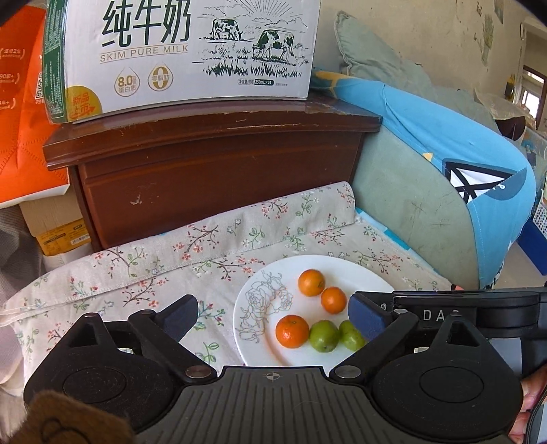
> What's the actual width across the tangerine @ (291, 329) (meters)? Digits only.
0.031
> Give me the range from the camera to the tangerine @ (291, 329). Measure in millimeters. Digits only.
223
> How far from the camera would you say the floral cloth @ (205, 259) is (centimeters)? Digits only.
31.8
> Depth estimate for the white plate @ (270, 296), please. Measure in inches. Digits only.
10.8
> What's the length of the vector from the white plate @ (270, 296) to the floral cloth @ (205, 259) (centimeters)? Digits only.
10.1
